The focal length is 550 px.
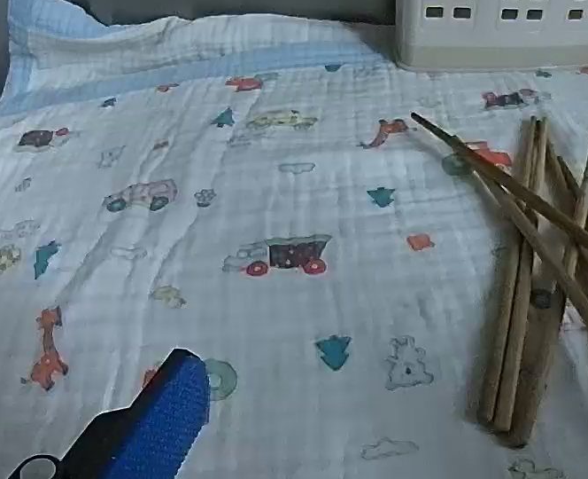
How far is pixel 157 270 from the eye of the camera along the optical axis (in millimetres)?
295

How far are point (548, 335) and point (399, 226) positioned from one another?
0.338 feet

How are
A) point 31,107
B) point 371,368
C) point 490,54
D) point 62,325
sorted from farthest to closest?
point 31,107
point 490,54
point 62,325
point 371,368

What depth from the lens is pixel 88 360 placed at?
0.839ft

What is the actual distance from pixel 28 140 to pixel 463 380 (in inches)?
14.80

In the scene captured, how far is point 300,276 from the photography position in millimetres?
280

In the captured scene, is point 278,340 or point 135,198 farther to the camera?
point 135,198

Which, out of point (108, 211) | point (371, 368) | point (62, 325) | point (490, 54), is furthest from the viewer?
point (490, 54)

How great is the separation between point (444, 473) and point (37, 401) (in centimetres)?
19.0

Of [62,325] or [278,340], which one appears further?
[62,325]

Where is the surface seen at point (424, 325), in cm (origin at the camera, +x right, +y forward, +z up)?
(6.0, 24.8, -4.0)

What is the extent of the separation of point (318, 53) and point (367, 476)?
1.191 feet

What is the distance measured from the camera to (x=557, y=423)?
0.199 m

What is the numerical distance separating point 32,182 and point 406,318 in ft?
0.949

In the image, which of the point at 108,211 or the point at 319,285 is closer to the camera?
the point at 319,285

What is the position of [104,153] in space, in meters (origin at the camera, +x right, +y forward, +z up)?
(-0.144, 0.390, 0.061)

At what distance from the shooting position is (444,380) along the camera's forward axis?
225mm

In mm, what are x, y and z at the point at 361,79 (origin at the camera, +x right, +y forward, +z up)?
(52, 427, 129)

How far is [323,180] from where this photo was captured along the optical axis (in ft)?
1.095

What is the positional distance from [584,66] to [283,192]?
0.987 ft

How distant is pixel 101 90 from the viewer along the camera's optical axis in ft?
1.538

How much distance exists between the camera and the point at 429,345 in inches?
9.43

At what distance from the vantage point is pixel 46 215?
34.5 centimetres
